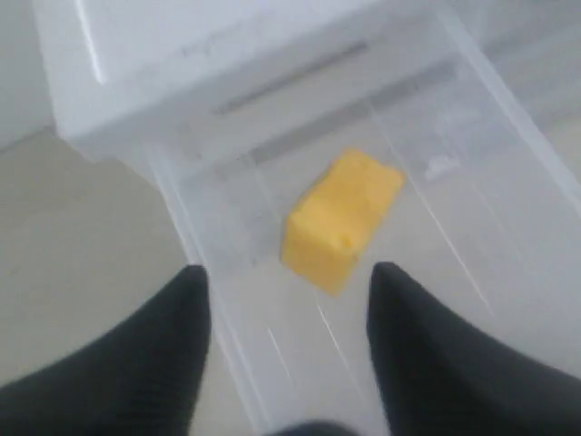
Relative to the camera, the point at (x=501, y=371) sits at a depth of 0.068 meters.
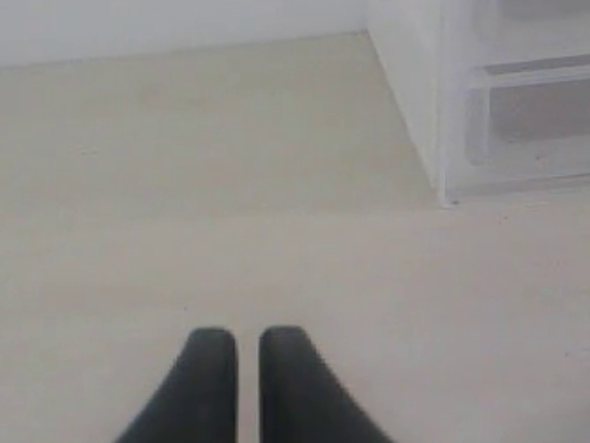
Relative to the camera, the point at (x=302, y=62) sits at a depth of 0.647 meters.
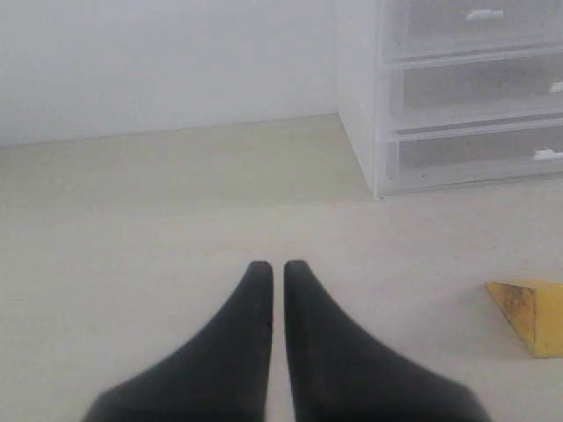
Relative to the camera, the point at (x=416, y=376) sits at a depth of 0.062 meters.
